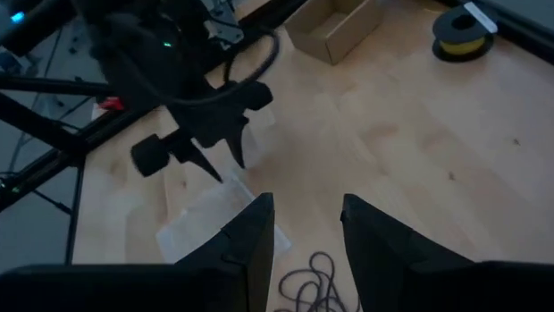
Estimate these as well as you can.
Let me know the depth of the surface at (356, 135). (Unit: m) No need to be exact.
0.38m

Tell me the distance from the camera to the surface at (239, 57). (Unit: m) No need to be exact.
0.58m

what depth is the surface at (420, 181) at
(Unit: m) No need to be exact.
0.31m

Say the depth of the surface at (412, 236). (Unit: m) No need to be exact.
0.07m

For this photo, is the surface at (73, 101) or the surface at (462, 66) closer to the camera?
the surface at (462, 66)

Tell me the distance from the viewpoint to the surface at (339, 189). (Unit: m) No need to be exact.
0.35m

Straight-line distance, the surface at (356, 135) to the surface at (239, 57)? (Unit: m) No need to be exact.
0.32m

